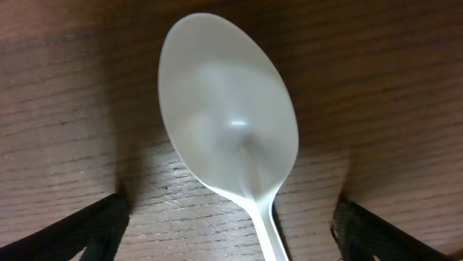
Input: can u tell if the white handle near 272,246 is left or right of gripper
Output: right
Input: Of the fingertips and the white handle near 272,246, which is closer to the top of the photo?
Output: the fingertips
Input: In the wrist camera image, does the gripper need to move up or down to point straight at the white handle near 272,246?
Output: down
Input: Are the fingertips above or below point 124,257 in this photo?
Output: above
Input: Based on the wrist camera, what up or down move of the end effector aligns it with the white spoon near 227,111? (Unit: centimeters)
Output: up 4.5
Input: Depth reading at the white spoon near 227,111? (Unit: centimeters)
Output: 7.7
